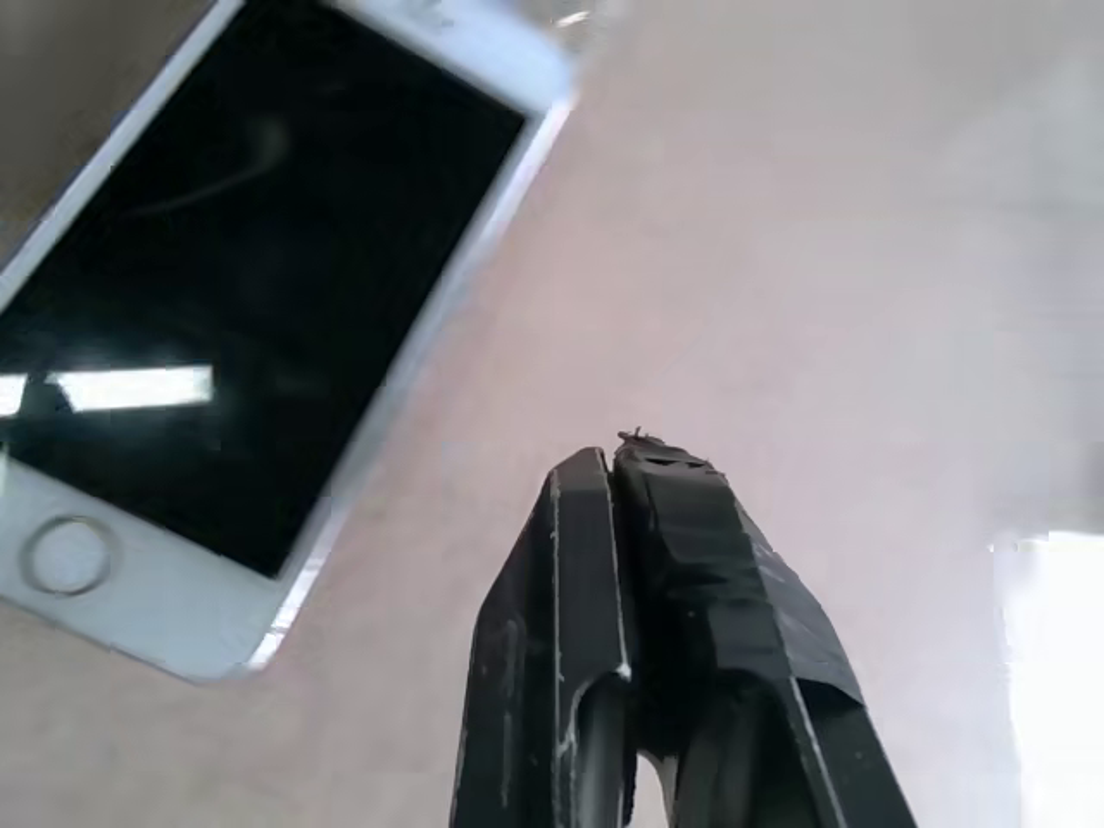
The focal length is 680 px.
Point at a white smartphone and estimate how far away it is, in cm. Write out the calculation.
Location: (225, 306)
Endpoints: (62, 196), (407, 383)
Size in the image = √((407 − 62)² + (383 − 196)²) = 392 px
Physical size ≈ 5.6 cm
Distance from the camera = focal length × physical size ÷ size in the image = 680 × 5.6 ÷ 392 = 9.7 cm
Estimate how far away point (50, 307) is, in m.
0.094
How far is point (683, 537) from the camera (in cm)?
6.7
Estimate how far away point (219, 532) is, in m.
0.094
